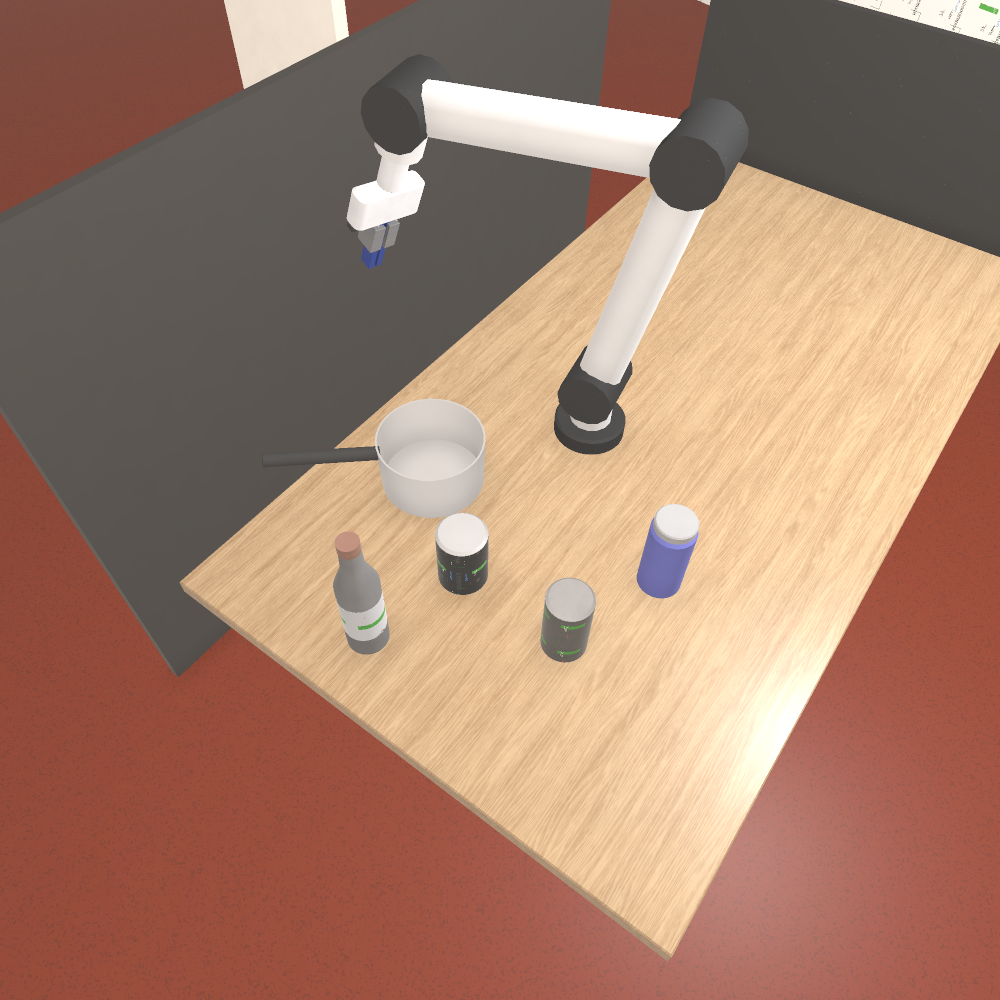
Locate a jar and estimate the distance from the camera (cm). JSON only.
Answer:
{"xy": [667, 550], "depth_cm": 110.6}

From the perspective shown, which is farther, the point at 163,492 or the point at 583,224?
the point at 583,224

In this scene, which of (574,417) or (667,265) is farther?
(574,417)

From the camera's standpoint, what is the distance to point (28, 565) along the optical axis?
1.961 meters

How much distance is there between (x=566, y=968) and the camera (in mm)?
1463

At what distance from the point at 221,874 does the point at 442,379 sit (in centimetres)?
101.5

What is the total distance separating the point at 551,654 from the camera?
3.708 ft

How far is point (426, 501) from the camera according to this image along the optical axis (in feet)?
4.116

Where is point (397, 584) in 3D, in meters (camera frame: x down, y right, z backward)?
(0.125, -0.151, -1.214)

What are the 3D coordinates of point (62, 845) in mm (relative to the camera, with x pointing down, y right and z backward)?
(661, -837, -1575)

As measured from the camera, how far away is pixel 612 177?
9.979 feet

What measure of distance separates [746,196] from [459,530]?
1191mm

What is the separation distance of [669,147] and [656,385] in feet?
1.920

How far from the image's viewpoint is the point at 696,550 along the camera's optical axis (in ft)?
4.135

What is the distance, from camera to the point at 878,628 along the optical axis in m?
1.896

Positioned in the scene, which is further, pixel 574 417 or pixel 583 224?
pixel 583 224

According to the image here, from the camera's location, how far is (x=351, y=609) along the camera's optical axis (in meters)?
1.046

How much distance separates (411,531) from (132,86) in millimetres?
3086
